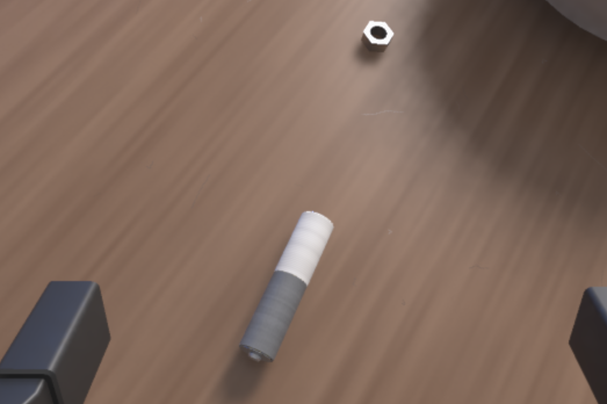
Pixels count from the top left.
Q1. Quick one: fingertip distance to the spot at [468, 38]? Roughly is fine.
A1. 0.15 m

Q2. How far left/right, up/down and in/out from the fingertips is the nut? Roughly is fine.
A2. right 0.02 m, then up 0.02 m, then forward 0.13 m

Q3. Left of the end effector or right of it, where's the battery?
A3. left

